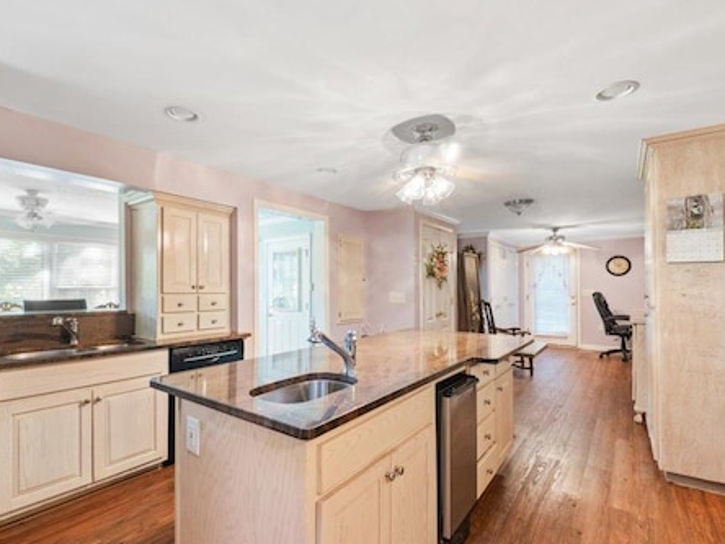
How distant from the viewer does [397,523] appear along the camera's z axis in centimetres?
143

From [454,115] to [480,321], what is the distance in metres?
5.10

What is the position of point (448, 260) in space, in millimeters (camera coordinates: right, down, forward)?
(1219, -138, 5644)

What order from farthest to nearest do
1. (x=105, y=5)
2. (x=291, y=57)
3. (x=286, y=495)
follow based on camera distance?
1. (x=291, y=57)
2. (x=105, y=5)
3. (x=286, y=495)

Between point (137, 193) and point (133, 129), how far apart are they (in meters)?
0.57

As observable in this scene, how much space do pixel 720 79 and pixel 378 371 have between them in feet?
7.23

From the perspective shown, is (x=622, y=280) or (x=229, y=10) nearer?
(x=229, y=10)

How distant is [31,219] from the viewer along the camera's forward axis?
14.7 feet

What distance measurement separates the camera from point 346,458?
120cm

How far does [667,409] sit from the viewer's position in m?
2.62

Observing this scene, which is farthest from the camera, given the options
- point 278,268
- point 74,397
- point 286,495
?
point 278,268

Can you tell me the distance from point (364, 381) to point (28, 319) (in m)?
2.48

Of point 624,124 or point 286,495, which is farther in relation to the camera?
point 624,124

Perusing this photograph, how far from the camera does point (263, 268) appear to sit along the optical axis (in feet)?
17.0

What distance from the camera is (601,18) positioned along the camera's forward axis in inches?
61.2

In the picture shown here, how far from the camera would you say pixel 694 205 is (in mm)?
2609

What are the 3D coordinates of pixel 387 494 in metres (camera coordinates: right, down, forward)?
(0.09, 0.82, 1.38)

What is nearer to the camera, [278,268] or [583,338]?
[278,268]

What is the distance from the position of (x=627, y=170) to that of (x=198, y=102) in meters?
3.43

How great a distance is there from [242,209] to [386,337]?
1759mm

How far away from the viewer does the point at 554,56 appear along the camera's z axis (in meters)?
1.79

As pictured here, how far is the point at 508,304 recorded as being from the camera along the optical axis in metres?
8.47

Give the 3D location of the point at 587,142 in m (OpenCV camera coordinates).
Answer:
(1.55, -0.88, 2.80)
